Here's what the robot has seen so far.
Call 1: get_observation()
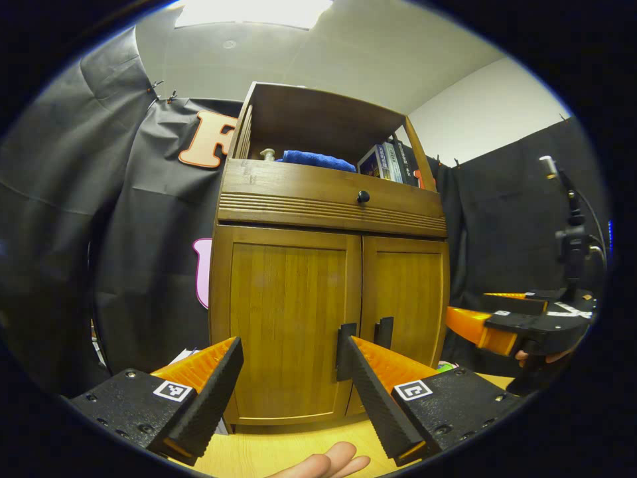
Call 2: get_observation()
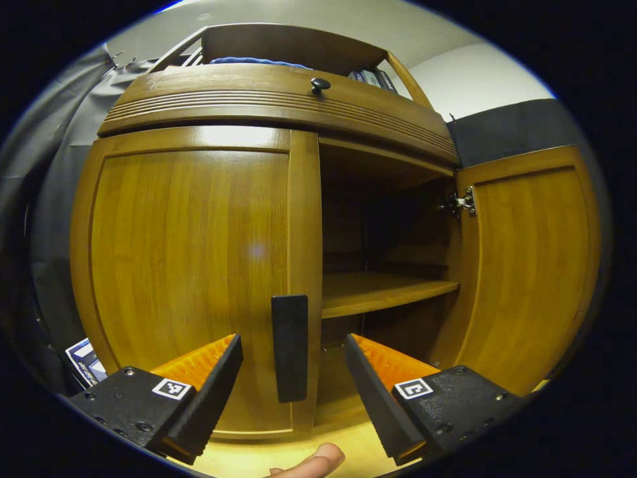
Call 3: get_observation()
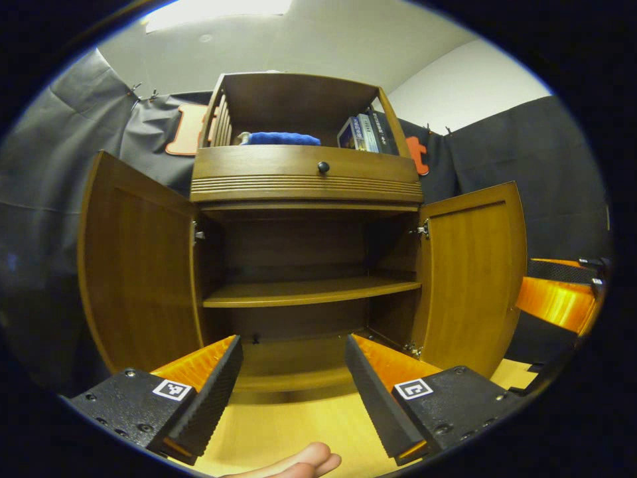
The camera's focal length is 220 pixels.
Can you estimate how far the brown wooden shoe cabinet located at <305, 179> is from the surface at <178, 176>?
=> ~54.8cm
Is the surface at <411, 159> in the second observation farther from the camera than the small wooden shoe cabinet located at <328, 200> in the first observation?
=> no
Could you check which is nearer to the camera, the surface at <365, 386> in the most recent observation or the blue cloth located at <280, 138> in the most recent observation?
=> the surface at <365, 386> in the most recent observation
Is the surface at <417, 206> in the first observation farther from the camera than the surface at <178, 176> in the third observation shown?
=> no
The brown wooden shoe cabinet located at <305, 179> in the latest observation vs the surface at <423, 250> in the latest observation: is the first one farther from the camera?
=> no
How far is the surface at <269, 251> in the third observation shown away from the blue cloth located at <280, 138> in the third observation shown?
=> ~44.1cm
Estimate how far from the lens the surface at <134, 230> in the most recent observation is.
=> ~18.3cm
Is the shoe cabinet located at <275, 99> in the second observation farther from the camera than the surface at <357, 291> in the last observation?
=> no
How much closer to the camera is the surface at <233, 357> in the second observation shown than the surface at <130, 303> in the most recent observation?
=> 4.4cm
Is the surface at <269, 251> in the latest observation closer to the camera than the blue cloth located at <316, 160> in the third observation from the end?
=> no
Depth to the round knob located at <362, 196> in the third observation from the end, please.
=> ~40.7cm
